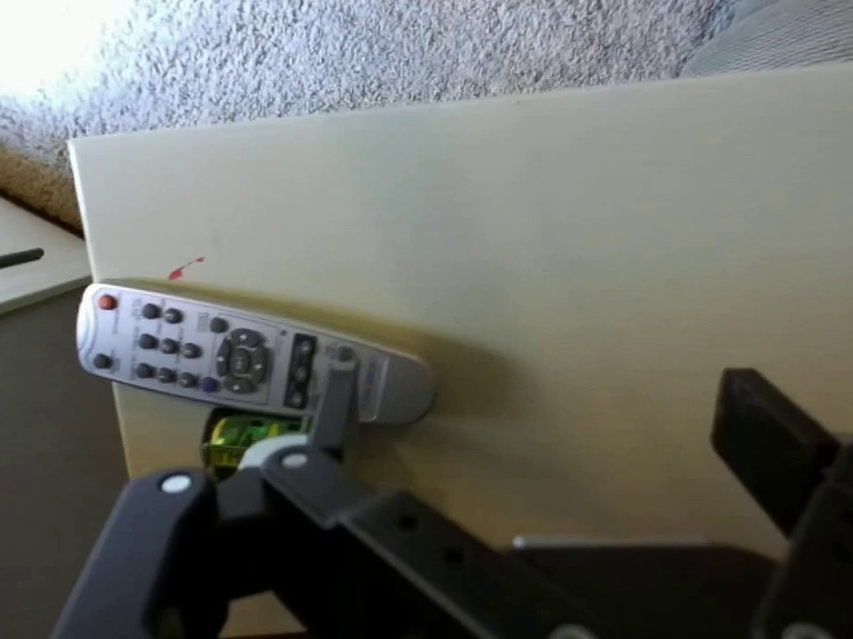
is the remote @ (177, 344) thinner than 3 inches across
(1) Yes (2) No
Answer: (1)
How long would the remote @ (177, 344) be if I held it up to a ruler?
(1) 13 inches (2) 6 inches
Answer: (2)
